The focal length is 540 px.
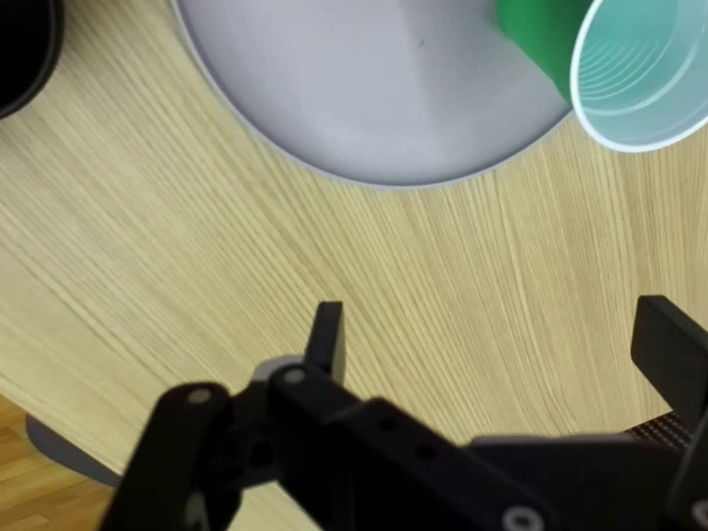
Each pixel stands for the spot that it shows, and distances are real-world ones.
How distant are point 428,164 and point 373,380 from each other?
219 millimetres

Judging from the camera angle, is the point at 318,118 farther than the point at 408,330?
No

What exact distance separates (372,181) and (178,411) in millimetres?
265

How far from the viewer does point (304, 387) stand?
0.353 ft

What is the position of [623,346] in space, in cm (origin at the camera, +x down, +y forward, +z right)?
(8.0, 51.6, 26.6)

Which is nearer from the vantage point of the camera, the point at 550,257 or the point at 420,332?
the point at 550,257

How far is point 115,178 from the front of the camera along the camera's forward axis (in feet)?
1.120

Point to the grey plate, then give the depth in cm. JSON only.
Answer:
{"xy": [361, 96], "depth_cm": 32.8}

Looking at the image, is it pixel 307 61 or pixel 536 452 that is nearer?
pixel 536 452

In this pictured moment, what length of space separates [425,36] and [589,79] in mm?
97

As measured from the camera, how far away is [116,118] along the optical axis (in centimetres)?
32.0

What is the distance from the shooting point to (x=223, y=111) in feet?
1.071

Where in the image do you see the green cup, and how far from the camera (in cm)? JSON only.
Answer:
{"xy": [638, 67], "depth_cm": 27.1}

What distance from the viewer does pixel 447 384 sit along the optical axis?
50.8cm

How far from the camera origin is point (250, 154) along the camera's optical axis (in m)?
0.344

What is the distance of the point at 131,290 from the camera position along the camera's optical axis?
39.2cm

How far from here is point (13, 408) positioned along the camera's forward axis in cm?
142.5

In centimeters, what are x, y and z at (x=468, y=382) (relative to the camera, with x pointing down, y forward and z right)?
(11.2, 51.1, 11.0)

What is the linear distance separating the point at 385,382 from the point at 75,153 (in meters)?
0.306
